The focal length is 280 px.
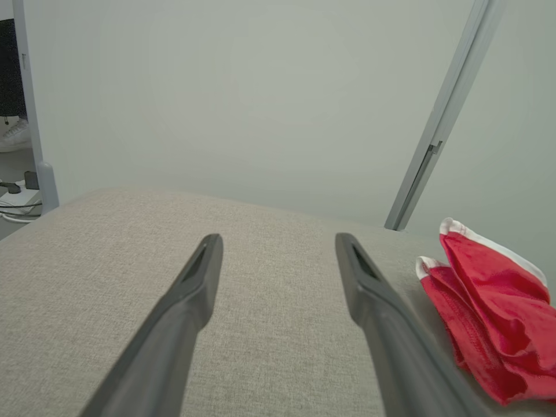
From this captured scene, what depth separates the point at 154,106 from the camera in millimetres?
700

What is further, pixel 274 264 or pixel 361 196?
pixel 361 196

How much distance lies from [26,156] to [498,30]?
1897 mm

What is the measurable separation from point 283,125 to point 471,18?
469 millimetres

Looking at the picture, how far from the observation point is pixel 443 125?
0.715 m

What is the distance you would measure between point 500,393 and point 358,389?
0.356ft

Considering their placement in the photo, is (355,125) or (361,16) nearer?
(361,16)

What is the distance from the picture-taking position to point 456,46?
63.0 centimetres

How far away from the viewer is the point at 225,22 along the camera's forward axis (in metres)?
0.617

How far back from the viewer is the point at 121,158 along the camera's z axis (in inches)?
30.27

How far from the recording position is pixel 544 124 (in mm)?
691

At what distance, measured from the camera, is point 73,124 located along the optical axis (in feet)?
2.404

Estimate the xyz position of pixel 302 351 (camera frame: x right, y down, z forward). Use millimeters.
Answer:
(20, 118, 228)

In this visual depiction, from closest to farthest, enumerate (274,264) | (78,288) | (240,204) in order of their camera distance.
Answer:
1. (78,288)
2. (274,264)
3. (240,204)

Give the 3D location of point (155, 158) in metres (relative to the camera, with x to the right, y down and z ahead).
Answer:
(-0.326, -0.131, 0.764)

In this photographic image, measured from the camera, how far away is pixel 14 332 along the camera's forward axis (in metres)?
0.205

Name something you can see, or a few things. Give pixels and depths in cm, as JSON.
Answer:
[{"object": "garment", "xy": [500, 312], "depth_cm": 21.9}]

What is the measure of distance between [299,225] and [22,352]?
1.124 feet
